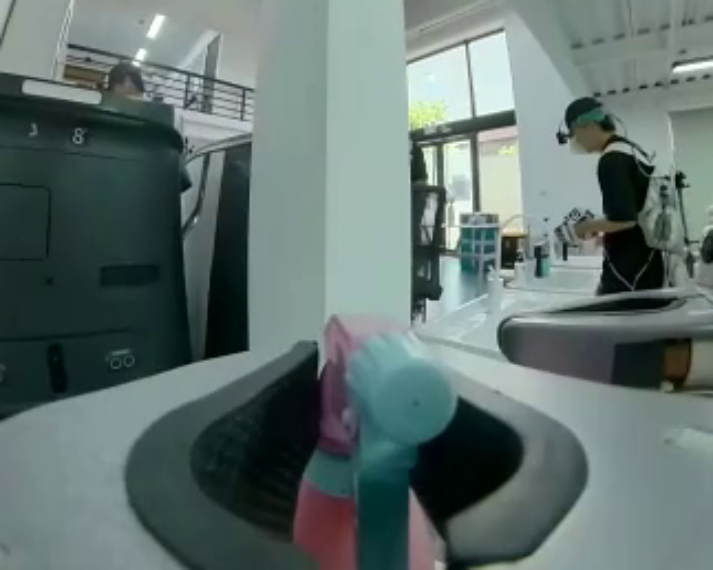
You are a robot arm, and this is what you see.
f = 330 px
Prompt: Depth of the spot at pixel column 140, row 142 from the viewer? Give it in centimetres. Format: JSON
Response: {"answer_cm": 51.4}

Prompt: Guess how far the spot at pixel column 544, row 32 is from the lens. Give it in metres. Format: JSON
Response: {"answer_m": 2.042}

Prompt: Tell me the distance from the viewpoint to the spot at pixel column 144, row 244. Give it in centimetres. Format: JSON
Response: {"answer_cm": 56.6}

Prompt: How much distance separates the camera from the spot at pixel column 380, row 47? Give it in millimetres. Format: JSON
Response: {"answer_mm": 477}

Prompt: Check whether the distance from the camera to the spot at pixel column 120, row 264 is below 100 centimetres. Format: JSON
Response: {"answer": true}

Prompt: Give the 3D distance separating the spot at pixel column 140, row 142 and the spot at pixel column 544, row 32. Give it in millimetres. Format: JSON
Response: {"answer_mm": 3090}

